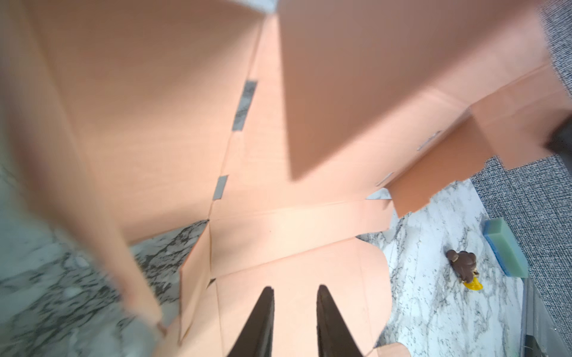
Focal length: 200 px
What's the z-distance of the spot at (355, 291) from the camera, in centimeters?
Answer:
19.9 centimeters
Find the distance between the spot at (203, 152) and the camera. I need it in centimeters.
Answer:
8.8 centimeters
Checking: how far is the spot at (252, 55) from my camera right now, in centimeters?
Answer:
6.4 centimeters
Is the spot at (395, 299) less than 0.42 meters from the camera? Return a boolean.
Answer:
true
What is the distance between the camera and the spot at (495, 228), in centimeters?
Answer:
43.9 centimeters
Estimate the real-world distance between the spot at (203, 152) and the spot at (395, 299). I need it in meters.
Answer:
0.255 meters
